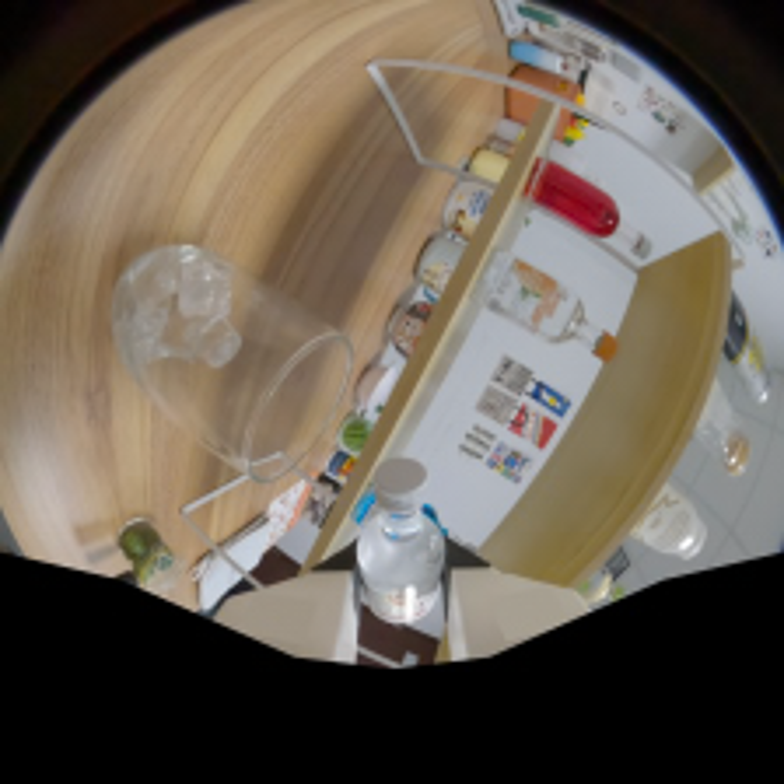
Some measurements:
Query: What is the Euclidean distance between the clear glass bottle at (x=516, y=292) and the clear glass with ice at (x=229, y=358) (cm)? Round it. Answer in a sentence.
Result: The direct distance between the clear glass bottle at (x=516, y=292) and the clear glass with ice at (x=229, y=358) works out to 14 centimetres.
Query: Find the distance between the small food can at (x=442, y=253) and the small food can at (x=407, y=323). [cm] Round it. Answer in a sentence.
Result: From the small food can at (x=442, y=253) to the small food can at (x=407, y=323) it is 15 centimetres.
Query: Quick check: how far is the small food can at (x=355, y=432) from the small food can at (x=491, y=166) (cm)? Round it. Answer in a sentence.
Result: The small food can at (x=355, y=432) and the small food can at (x=491, y=166) sit about 63 centimetres from each other.
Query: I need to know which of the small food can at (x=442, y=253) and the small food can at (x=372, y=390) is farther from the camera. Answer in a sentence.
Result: Checking the small food can at (x=442, y=253) against the small food can at (x=372, y=390), the farther from the camera turns out to be the small food can at (x=372, y=390).
